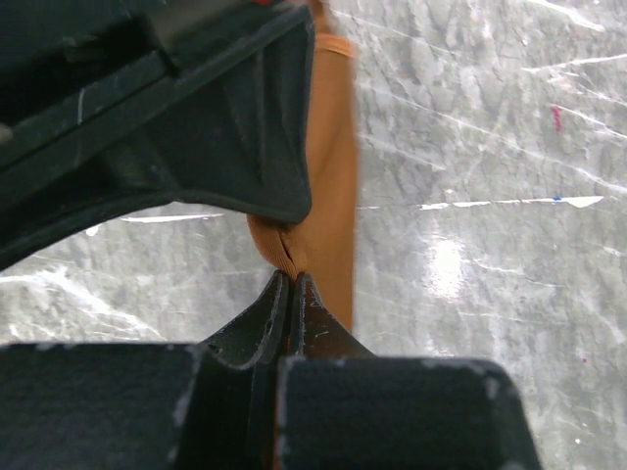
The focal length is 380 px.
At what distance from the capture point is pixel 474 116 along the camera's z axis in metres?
0.224

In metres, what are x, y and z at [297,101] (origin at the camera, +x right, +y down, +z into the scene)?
(-0.005, -0.045, 0.125)

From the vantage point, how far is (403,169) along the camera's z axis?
0.228m

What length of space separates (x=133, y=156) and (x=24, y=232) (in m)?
0.024

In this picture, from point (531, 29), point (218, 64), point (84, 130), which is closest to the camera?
point (84, 130)

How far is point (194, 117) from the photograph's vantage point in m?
0.094

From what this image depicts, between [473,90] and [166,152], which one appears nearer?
[166,152]

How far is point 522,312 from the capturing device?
231mm

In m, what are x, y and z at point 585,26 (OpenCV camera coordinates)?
(0.157, -0.121, 0.218)

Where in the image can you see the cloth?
(333, 186)

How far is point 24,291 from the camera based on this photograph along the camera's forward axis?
0.799ft

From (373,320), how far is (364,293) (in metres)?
0.018

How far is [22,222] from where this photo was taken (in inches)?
2.43

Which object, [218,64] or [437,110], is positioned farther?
[437,110]

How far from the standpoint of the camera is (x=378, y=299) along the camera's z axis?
0.768 feet

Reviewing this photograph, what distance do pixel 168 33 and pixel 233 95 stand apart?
30mm

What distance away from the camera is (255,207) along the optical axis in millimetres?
121

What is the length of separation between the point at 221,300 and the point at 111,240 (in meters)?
0.079
